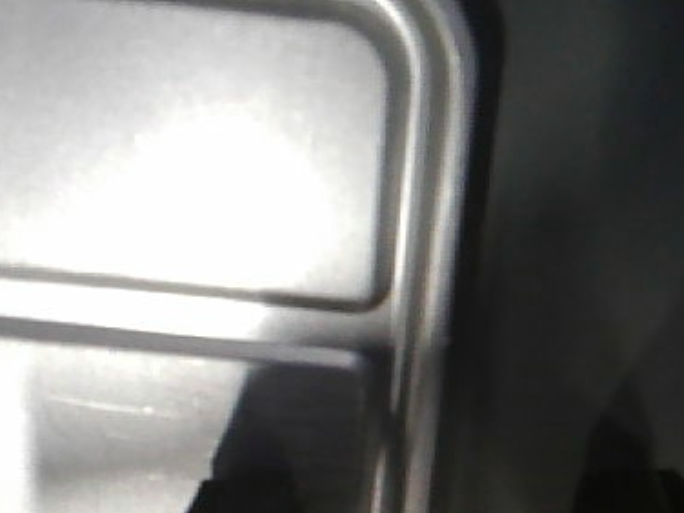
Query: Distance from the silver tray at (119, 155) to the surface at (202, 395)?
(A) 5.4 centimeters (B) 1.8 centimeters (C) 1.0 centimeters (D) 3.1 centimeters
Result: (D)
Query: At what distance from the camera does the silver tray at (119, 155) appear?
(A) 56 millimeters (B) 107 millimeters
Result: (B)
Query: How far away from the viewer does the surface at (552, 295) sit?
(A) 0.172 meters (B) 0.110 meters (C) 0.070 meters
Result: (B)
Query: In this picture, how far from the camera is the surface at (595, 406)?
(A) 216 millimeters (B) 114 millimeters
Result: (B)
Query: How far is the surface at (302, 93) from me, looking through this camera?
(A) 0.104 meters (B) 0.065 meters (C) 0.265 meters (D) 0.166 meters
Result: (A)
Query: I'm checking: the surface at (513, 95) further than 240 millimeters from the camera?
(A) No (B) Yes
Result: (A)
